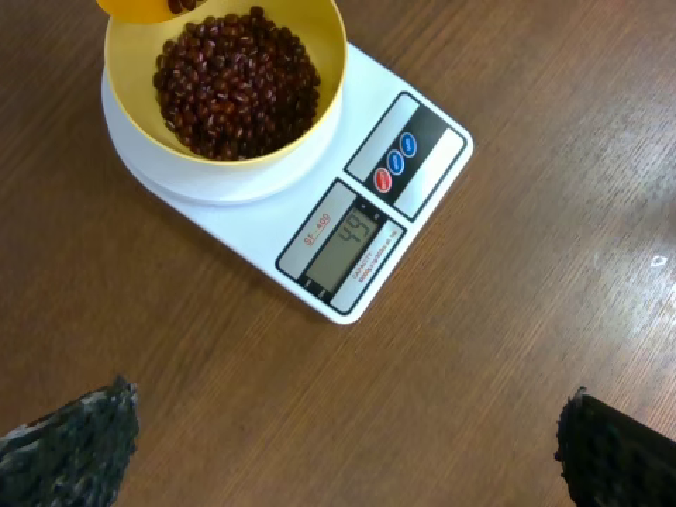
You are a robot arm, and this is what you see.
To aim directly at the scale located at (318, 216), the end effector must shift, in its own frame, down.
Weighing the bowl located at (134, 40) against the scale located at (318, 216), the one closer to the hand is the scale.
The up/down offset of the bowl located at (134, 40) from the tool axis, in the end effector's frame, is 2.7 inches up.
